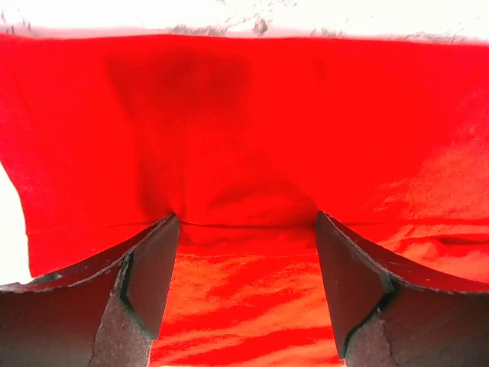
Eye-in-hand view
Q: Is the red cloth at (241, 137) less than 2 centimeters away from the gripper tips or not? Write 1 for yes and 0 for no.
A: 0
